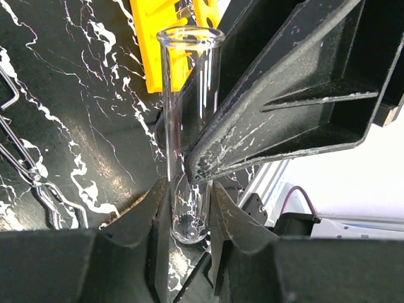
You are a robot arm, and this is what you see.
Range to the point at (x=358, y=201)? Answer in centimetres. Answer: Its depth is about 71.9 centimetres.
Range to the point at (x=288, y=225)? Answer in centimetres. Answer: Its depth is about 41.9 centimetres.
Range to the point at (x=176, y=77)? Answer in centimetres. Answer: Its depth is about 9.6 centimetres.
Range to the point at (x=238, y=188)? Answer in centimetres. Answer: Its depth is about 53.1 centimetres.
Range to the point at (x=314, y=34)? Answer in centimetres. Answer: Its depth is about 8.5 centimetres.
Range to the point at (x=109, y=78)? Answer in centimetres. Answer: Its depth is about 34.9 centimetres.
